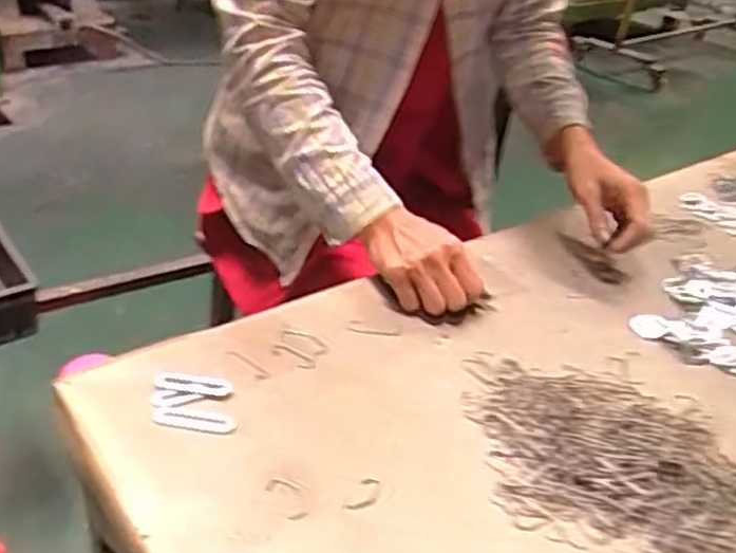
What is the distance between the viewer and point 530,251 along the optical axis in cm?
78.1

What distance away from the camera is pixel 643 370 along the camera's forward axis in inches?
24.98

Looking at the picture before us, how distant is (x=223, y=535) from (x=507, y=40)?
2.442ft

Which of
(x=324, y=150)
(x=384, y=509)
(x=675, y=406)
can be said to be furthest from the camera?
(x=324, y=150)

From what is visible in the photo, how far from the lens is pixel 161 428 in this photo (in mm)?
510

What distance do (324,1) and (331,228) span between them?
10.27 inches

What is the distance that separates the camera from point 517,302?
699 millimetres

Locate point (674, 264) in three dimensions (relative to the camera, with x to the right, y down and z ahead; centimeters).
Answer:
(33.1, -1.3, 80.4)

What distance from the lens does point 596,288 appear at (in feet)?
2.438

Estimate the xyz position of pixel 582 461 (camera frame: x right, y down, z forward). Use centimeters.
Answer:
(14.7, 12.7, 51.5)

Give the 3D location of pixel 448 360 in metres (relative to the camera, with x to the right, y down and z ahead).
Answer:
(0.066, 0.068, 0.607)

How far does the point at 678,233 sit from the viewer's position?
0.861 m

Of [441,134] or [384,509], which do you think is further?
[441,134]

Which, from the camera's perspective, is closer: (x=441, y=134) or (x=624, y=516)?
(x=624, y=516)

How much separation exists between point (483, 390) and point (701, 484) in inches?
6.35

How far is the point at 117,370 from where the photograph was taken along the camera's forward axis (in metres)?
0.547

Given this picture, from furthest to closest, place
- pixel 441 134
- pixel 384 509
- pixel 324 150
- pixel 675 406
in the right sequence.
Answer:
pixel 441 134, pixel 324 150, pixel 675 406, pixel 384 509

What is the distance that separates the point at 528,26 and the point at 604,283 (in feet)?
1.271

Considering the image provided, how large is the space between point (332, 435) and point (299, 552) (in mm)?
98

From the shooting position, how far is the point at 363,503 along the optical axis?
0.476 metres

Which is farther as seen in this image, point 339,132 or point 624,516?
point 339,132

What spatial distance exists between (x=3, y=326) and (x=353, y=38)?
2.551ft

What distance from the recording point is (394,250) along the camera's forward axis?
0.656 m
